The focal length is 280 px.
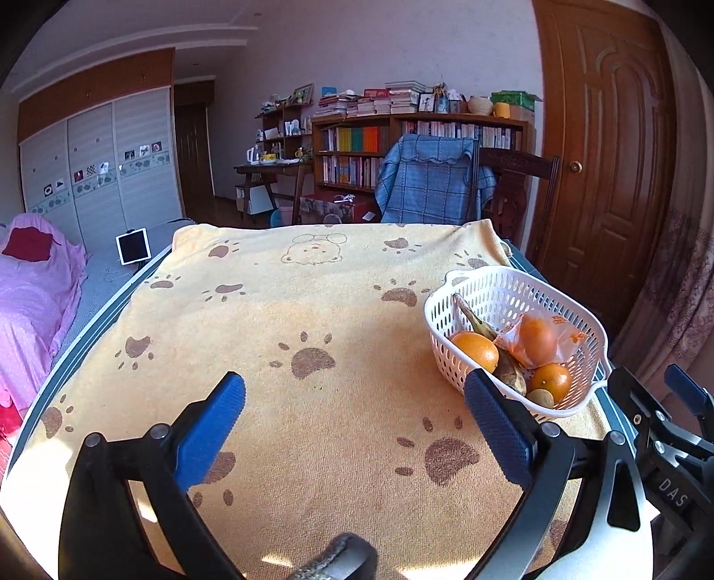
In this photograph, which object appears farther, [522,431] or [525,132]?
[525,132]

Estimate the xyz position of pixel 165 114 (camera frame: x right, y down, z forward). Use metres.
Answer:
(-2.429, -2.313, 2.312)

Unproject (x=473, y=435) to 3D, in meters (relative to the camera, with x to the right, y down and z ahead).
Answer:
(0.100, 0.118, 0.195)

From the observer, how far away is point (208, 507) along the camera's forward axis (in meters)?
0.14

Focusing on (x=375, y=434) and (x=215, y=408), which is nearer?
(x=215, y=408)

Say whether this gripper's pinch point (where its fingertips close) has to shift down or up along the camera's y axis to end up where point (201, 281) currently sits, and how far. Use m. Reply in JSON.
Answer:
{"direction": "up", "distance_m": 0.056}

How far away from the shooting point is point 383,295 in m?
0.35

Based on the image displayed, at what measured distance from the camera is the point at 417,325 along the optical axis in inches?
12.18

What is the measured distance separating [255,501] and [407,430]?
13.4 cm

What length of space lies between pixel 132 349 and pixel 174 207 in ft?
12.00

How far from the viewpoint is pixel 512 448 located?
6.2 centimetres

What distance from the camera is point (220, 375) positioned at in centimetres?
24.9

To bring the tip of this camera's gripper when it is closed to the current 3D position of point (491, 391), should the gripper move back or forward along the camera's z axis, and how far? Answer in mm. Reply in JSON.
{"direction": "back", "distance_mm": 45}

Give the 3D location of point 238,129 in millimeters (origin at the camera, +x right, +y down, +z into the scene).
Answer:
(-1736, -2468, 3302)

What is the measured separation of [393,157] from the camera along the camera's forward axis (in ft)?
4.44

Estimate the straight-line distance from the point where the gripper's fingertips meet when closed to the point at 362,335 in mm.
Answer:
170

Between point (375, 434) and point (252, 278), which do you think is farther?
point (252, 278)

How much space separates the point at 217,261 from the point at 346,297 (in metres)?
0.26

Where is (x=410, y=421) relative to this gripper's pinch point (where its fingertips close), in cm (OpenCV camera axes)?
(4.7, 7.2, 8.2)

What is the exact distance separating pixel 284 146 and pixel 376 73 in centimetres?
126.3

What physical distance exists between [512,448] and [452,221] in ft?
4.38

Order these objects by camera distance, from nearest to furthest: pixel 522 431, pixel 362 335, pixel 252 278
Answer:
pixel 522 431, pixel 362 335, pixel 252 278

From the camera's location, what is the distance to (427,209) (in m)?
1.33

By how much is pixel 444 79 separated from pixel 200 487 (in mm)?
1943

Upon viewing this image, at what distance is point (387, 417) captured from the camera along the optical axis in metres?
0.22

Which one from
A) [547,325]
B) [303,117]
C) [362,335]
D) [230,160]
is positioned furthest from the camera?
[230,160]

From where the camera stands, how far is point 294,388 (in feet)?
0.79
